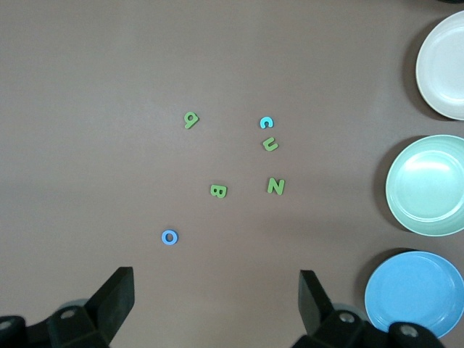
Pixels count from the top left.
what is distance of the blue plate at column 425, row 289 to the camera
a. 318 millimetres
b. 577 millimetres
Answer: b
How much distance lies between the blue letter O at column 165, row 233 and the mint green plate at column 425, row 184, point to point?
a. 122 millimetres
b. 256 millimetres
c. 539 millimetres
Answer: c
